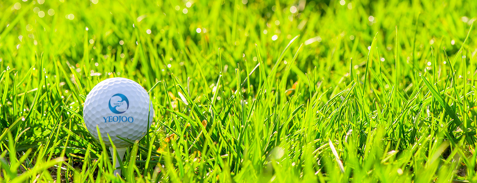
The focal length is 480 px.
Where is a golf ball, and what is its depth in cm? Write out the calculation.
Location: (117, 111)
Edge pixels: (84, 105), (152, 117)
Span in the image = sqrt((152 - 84)^2 + (117 - 105)^2) = 69 px
True span ≈ 4.4 cm
Depth = focal length * true span / span in the image = 480 * 4.4 / 69 = 30.6 cm
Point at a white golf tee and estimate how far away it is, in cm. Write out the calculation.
Location: (121, 156)
Edge pixels: (117, 176), (118, 147)
Span in the image = sqrt((118 - 117)^2 + (176 - 147)^2) = 29 px
True span ≈ 1.9 cm
Depth = focal length * true span / span in the image = 480 * 1.9 / 29 = 31.4 cm
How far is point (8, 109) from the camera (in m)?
0.360
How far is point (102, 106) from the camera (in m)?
0.304
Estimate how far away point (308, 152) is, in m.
0.288
